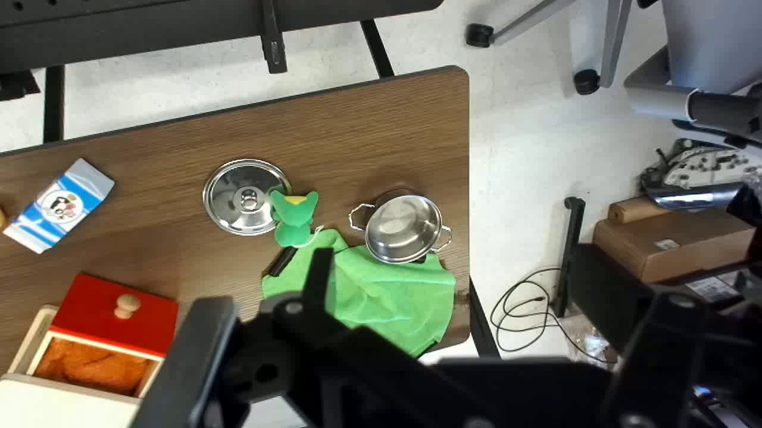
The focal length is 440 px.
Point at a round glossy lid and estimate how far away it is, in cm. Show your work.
Position in the image: (230, 204)
Endpoints: (208, 179), (271, 207)
Apparent size = sqrt((271 - 208)^2 + (207 - 179)^2) = 69 px
Physical size: about 7.5 cm
Distance from the camera = focal length * physical size / apparent size = 440 * 7.5 / 69 = 47.8 cm
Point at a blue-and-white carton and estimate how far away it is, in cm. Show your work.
Position in the image: (60, 204)
Endpoints: (21, 244), (99, 171)
Apparent size = sqrt((99 - 21)^2 + (244 - 171)^2) = 107 px
Physical size: about 10.1 cm
Distance from the camera = focal length * physical size / apparent size = 440 * 10.1 / 107 = 41.5 cm
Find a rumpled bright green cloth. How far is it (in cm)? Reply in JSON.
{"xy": [381, 292], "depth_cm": 58.8}
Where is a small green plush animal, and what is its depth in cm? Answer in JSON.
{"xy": [293, 217], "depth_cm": 49.4}
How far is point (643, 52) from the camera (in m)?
1.240
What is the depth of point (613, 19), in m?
1.054
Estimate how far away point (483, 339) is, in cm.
72.1
